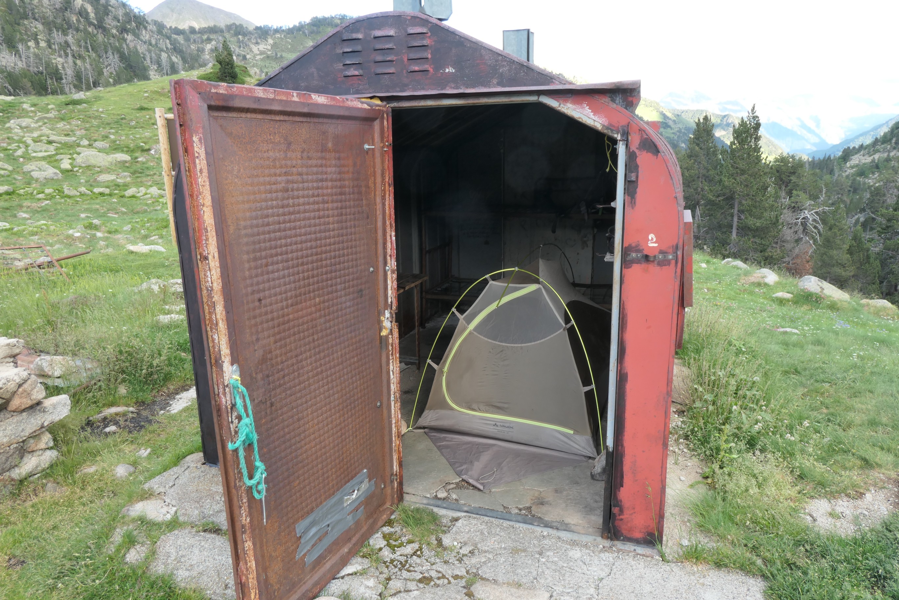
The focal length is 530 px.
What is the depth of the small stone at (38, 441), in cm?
408.6
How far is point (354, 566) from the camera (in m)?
3.188
